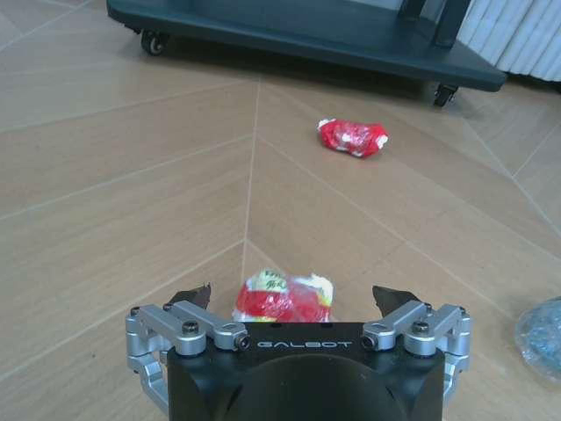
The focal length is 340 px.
[INFO] camera range to point <116, 313>: 249 millimeters.
[INFO] point <220, 108> depth value: 509 millimeters.
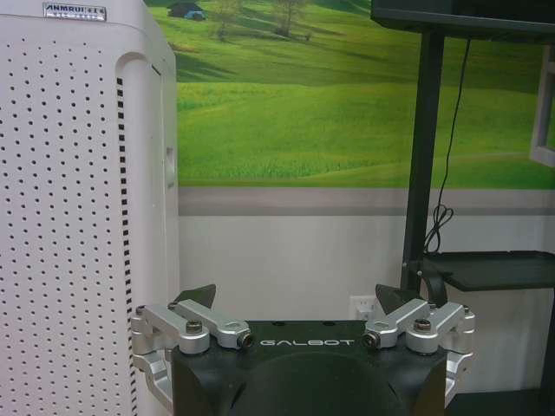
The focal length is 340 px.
[INFO] camera range to point <329, 282>: 1057 millimeters.
[INFO] point <151, 156> depth value: 476 millimeters.
